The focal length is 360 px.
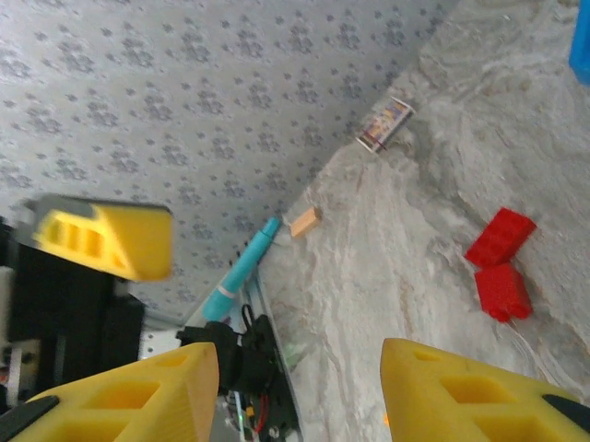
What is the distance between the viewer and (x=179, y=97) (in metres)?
0.59

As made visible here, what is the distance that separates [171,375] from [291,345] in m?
0.49

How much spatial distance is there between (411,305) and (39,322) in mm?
354

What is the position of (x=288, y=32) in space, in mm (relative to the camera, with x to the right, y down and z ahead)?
(-13, -311, 589)

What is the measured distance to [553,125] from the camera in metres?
0.37

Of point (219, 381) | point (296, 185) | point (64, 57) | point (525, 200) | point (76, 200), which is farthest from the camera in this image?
point (296, 185)

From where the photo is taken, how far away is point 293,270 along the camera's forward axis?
617 millimetres

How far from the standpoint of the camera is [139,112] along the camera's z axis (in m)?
0.57

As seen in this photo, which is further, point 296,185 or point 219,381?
point 296,185

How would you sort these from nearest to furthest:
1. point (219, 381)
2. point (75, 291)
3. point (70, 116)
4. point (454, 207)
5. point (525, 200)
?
point (75, 291) → point (525, 200) → point (454, 207) → point (219, 381) → point (70, 116)

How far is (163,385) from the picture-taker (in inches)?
2.68

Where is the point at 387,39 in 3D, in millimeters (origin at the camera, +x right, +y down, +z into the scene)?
(164, -327, 641)

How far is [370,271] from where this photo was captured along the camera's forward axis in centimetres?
48.3

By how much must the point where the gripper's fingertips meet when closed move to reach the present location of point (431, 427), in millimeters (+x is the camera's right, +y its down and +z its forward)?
(22, 0, -32)

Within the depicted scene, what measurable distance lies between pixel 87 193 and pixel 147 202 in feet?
0.33

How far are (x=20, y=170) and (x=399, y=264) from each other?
0.60 m

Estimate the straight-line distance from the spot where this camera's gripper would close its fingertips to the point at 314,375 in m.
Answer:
0.42

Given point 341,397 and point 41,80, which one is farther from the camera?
point 41,80

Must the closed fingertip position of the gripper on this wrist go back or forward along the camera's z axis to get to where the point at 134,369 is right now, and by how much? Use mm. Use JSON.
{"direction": "back", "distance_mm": 19}

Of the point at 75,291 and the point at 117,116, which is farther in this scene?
the point at 117,116

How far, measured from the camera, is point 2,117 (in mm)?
523

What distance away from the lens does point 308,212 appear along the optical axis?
2.064ft

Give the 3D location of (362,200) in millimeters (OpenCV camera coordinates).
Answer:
(102, -33, 556)

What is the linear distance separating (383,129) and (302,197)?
0.672 feet

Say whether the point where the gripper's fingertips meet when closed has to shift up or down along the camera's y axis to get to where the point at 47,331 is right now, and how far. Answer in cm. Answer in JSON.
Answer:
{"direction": "down", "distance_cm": 2.2}

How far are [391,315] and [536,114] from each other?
27.9 cm

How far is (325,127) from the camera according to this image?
0.70 metres
